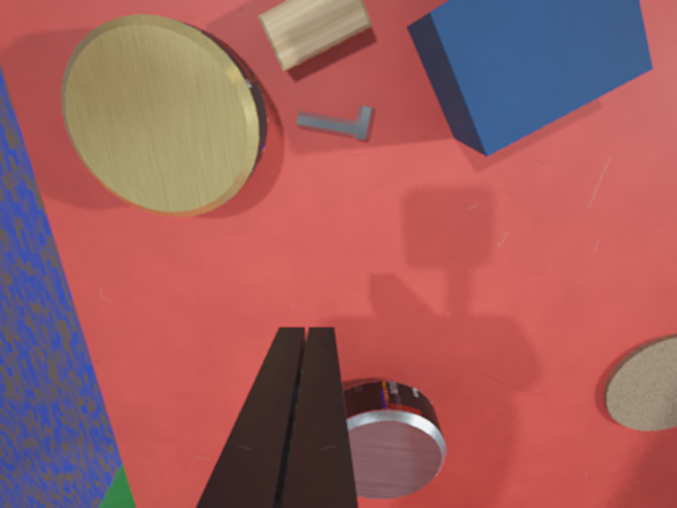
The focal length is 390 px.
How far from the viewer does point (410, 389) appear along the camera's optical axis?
0.270 m

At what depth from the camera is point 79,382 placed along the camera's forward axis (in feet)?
4.346

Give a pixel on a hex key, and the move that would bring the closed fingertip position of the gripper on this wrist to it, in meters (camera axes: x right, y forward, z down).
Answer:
(339, 123), offset (0.008, 0.093, -0.091)

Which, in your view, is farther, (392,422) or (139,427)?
(139,427)

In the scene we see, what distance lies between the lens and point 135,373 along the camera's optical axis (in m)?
0.271

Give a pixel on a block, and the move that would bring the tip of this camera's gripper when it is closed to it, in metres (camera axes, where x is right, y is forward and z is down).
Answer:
(312, 27), offset (-0.003, 0.066, -0.124)

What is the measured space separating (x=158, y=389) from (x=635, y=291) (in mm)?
325

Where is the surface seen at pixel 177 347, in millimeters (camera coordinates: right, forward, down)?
(-108, 262, 62)

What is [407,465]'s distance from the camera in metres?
0.262

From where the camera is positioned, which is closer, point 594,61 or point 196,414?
point 594,61

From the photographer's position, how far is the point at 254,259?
0.773 feet

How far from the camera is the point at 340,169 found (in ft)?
0.700

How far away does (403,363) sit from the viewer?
27.0cm

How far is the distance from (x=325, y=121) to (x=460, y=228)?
99 millimetres

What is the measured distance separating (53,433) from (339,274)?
66.74 inches

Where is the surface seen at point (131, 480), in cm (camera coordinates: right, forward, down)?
(-16.8, 31.8, 18.4)

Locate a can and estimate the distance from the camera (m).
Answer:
(163, 114), 0.167 m

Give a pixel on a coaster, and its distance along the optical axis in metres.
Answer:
[645, 386], 0.276 metres

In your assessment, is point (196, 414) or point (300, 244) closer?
point (300, 244)

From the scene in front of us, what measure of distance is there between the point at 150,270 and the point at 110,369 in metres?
0.088

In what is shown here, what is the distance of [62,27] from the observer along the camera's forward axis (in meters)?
0.184
